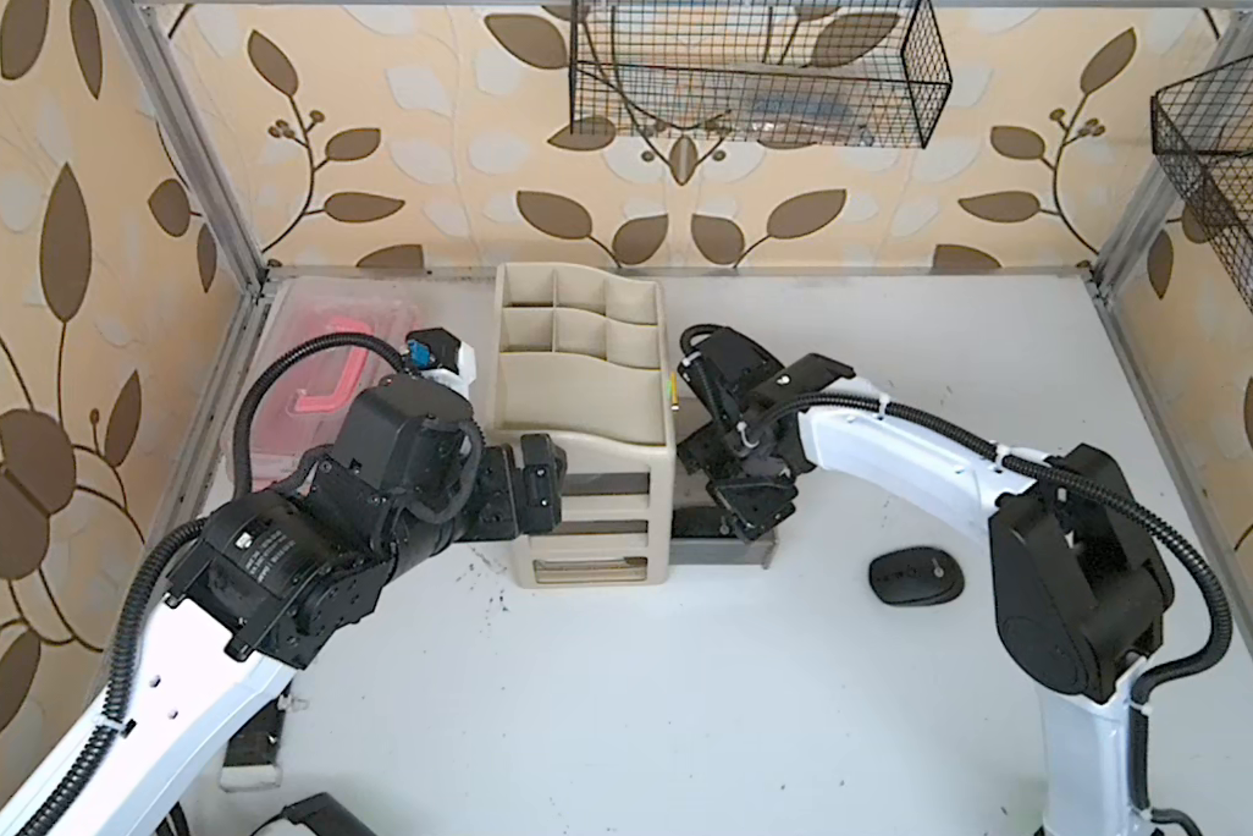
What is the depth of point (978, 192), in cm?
117.1
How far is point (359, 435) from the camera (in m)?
0.49
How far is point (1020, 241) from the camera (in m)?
1.22
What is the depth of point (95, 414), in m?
0.93
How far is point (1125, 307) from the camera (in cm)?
125.5
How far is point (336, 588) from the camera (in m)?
0.45
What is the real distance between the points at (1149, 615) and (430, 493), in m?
0.44
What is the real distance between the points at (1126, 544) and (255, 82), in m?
0.99
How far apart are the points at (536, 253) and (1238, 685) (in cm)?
93.5
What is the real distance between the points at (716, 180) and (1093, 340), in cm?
53.5
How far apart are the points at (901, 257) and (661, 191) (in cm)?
35.6
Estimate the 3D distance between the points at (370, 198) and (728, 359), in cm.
61.5
